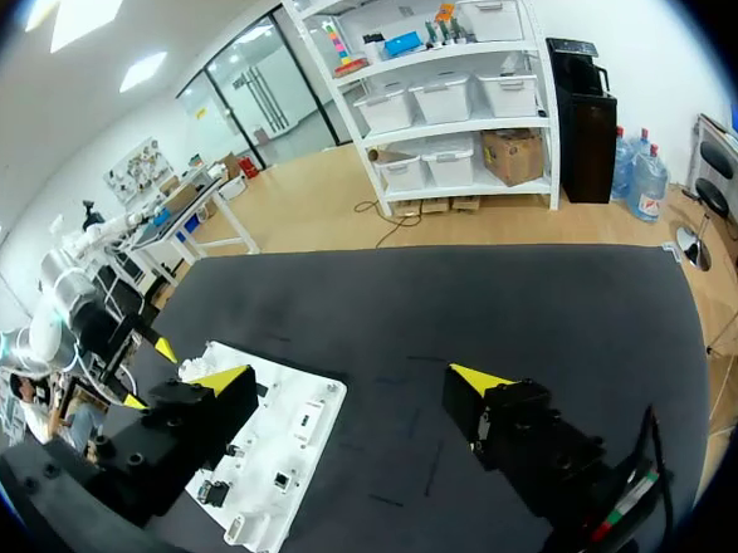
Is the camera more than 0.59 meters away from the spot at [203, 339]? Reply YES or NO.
NO.

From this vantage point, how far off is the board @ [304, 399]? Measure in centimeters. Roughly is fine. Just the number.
29

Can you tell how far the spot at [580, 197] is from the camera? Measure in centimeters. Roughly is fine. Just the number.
115

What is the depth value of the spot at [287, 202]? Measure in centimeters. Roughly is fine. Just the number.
245

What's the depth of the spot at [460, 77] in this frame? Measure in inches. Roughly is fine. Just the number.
40

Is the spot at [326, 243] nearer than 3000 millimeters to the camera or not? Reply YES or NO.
YES.

